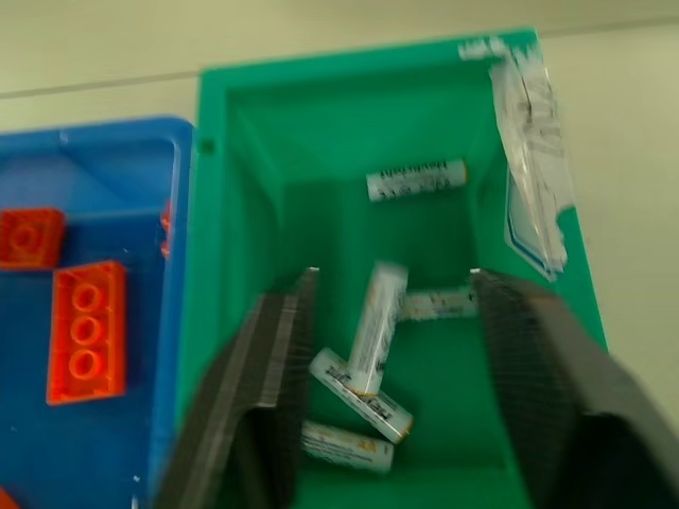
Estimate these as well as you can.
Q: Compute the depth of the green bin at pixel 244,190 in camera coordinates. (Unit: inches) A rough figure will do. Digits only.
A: 7
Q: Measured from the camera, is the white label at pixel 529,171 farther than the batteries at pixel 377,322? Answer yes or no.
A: No
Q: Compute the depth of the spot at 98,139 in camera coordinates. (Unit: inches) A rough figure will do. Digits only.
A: 7
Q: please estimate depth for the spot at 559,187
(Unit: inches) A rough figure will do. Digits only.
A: 5
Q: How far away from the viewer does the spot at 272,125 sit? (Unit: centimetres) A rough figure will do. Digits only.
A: 18
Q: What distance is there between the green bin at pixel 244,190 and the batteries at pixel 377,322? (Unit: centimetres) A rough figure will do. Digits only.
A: 8
